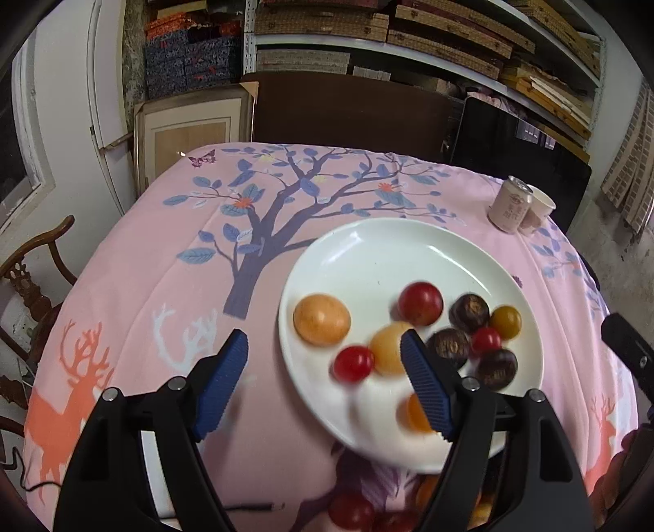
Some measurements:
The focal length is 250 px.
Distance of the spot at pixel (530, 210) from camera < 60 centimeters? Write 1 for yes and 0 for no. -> 1
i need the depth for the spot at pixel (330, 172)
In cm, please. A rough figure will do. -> The depth is 41 centimeters.
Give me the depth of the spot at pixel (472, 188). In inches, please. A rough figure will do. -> Approximately 18 inches.
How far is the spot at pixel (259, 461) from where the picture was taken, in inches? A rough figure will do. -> It's roughly 5 inches from the lens.
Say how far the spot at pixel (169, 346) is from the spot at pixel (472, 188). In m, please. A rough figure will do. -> Approximately 0.58 meters.
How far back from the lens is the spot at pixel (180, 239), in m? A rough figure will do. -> Depth: 0.27 meters.
